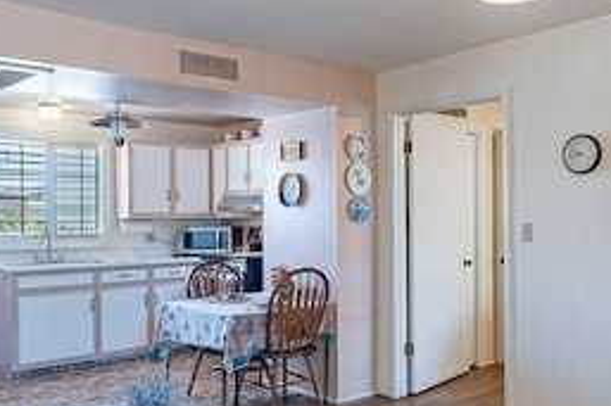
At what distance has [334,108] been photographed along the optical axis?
4729 millimetres

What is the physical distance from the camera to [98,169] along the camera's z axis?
6935 mm

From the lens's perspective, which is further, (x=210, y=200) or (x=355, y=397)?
(x=210, y=200)

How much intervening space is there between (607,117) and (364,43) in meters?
1.52

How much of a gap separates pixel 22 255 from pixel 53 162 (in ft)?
3.09

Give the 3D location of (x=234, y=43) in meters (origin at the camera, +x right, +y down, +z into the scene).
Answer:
(-0.42, -0.98, 4.11)

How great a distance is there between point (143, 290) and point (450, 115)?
3344mm

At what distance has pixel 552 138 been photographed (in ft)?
12.4

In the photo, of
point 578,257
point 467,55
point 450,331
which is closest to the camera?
point 578,257

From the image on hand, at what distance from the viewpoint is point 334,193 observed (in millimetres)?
4725

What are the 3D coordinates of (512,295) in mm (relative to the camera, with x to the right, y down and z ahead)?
(1317, 586, 3985)

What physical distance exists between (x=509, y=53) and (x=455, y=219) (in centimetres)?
160

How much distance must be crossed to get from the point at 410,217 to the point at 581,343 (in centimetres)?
159

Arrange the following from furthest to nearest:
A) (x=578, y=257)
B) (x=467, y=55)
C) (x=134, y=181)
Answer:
(x=134, y=181) > (x=467, y=55) > (x=578, y=257)

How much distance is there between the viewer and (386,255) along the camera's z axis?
483 centimetres

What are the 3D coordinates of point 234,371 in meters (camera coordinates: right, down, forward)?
(-0.44, 1.10, 4.26)

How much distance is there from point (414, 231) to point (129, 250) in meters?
3.52

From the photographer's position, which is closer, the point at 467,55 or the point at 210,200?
the point at 467,55

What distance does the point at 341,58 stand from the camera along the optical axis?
4.47 meters

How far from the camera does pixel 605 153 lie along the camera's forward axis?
351 cm

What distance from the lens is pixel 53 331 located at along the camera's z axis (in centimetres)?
582

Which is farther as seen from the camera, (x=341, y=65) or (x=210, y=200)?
(x=210, y=200)

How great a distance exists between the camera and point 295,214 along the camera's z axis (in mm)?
5071
